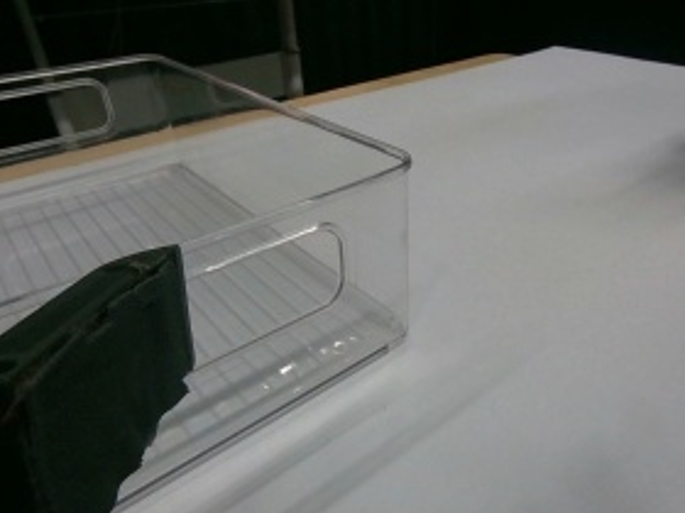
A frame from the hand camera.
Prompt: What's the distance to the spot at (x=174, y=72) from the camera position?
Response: 0.33 meters

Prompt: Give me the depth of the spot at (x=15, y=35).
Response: 1.60 meters

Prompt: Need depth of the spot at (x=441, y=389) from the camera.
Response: 0.19 meters

